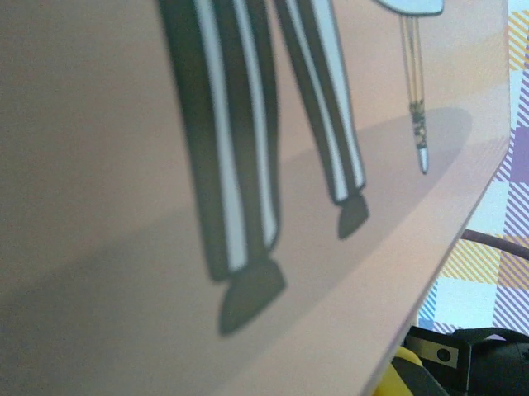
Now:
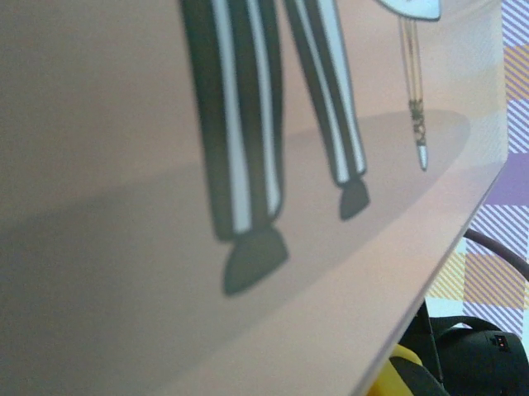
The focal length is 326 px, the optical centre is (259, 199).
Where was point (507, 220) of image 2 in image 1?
out of view
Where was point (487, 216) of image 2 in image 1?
out of view
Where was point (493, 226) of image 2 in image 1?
out of view
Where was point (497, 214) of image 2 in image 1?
out of view
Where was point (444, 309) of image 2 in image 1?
[478, 293]
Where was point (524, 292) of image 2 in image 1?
out of view
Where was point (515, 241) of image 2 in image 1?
out of view
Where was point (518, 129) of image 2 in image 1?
out of view
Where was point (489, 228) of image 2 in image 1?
out of view
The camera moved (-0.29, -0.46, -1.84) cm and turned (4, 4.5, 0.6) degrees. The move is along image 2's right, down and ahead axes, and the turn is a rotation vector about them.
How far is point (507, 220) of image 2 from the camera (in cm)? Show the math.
In image 1: out of view, so can't triangulate
Estimated depth ≈ 55.0 cm
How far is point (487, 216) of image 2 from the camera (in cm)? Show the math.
In image 1: out of view, so can't triangulate
Estimated depth ≈ 56.2 cm
